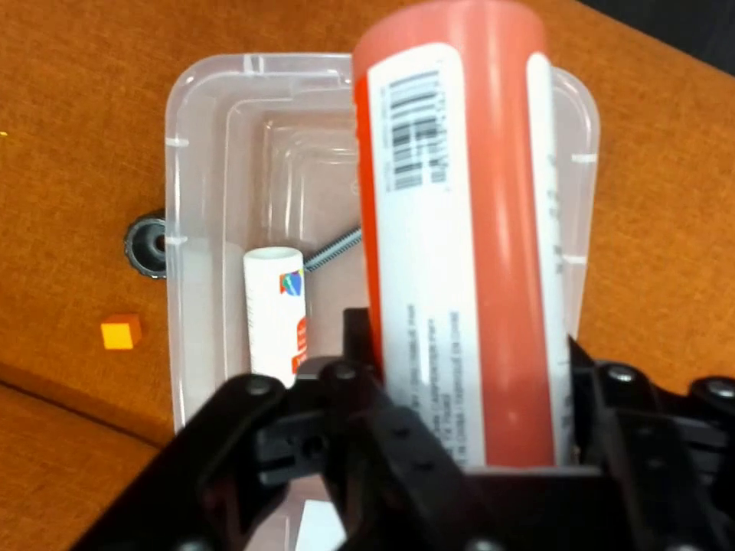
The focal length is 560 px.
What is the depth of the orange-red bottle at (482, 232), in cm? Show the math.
Physical span ≈ 4.4 cm
Edge pixels: (364, 240), (558, 228)
Span in the image = √((558 − 364)² + (240 − 228)²) = 194 px
Distance = focal length × physical span / span in the image = 560 × 4.4 / 194 = 12.7 cm
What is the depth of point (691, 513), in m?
0.076
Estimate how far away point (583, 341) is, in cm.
53.3
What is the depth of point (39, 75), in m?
0.501
